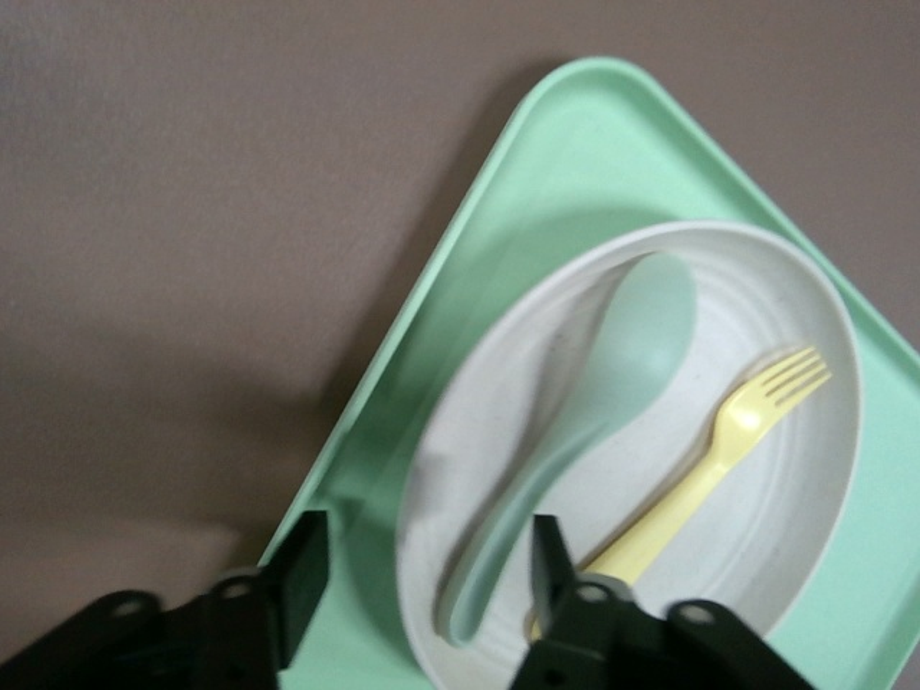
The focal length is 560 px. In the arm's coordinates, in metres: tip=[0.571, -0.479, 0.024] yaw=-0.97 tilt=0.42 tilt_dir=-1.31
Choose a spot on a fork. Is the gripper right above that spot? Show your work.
Fork: at (719, 454)
Spot straight below the gripper: (421, 549)
Offset right in the picture ≈ 0.123 m
Offset up in the picture ≈ 0.008 m
Picture right, in the arm's axes = (cos(yaw), sin(yaw)) = (cos(-0.97), sin(-0.97)) = (0.565, -0.825)
Picture up, in the arm's axes = (-sin(yaw), cos(yaw)) = (0.825, 0.565)
Move = offset right · picture right + offset up · picture up = 0.123 · (0.565, -0.825) + 0.008 · (0.825, 0.565) = (0.076, -0.097) m
Target = tip + move = (0.571, -0.479) + (0.076, -0.097) = (0.647, -0.576) m
Length of the move = √(0.076² + (-0.097)²) = 0.123 m
Lined up (within 0.02 m)? 0.123 ≥ 0.02, so no
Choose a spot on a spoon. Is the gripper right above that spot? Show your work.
Spoon: at (634, 332)
Spot straight below the gripper: (421, 549)
Offset right in the picture ≈ 0.068 m
Offset up in the picture ≈ 0.064 m
Picture right, in the arm's axes = (cos(yaw), sin(yaw)) = (cos(-0.97), sin(-0.97)) = (0.565, -0.825)
Picture up, in the arm's axes = (-sin(yaw), cos(yaw)) = (0.825, 0.565)
Move = offset right · picture right + offset up · picture up = 0.068 · (0.565, -0.825) + 0.064 · (0.825, 0.565) = (0.091, -0.020) m
Target = tip + move = (0.571, -0.479) + (0.091, -0.020) = (0.662, -0.499) m
Length of the move = √(0.091² + (-0.020)²) = 0.093 m
Lined up (within 0.02 m)? 0.093 ≥ 0.02, so no
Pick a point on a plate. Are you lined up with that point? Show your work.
Plate: at (661, 417)
Spot straight below the gripper: (421, 549)
Offset right in the picture ≈ 0.097 m
Offset up in the picture ≈ 0.026 m
Picture right, in the arm's axes = (cos(yaw), sin(yaw)) = (cos(-0.97), sin(-0.97)) = (0.565, -0.825)
Picture up, in the arm's axes = (-sin(yaw), cos(yaw)) = (0.825, 0.565)
Move = offset right · picture right + offset up · picture up = 0.097 · (0.565, -0.825) + 0.026 · (0.825, 0.565) = (0.076, -0.065) m
Target = tip + move = (0.571, -0.479) + (0.076, -0.065) = (0.647, -0.544) m
Length of the move = √(0.076² + (-0.065)²) = 0.100 m
Lined up (within 0.02 m)? 0.100 ≥ 0.02, so no
